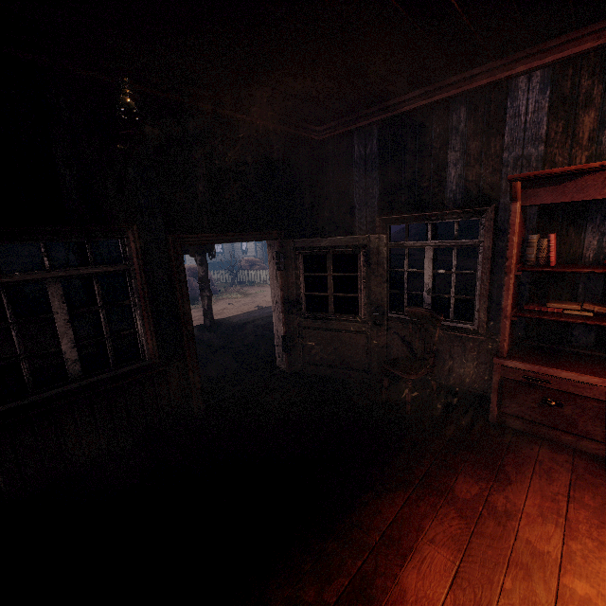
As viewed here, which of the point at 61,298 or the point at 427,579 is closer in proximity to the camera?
the point at 427,579

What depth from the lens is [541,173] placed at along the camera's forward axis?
8.98 ft

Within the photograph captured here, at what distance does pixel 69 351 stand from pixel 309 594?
2.90 meters

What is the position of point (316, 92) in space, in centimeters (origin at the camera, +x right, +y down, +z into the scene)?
(17, -261, 376)

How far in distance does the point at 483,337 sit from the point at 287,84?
3890mm

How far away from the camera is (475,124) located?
11.8 feet

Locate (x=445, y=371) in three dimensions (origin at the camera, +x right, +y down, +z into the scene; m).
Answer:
(2.06, 0.99, 4.38)

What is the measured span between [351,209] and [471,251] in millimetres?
36688

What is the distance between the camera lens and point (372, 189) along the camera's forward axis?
465cm

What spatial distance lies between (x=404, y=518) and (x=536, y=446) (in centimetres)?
173

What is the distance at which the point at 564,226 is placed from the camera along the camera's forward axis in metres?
3.22

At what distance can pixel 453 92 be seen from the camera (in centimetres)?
360

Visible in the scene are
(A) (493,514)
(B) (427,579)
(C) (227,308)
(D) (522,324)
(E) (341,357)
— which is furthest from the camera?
(C) (227,308)

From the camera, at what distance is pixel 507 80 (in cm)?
329

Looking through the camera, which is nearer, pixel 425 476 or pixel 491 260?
pixel 425 476

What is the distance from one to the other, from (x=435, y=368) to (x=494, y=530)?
5.84 feet

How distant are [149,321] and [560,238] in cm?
459

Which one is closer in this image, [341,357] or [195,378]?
[195,378]

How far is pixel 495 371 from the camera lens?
337 cm

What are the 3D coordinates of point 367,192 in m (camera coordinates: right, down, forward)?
(1.01, -1.72, 4.71)

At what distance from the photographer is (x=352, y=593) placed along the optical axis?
6.31 feet

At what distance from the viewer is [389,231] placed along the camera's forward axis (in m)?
4.64

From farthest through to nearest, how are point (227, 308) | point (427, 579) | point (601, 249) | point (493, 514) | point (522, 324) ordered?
point (227, 308) > point (522, 324) > point (601, 249) > point (493, 514) > point (427, 579)
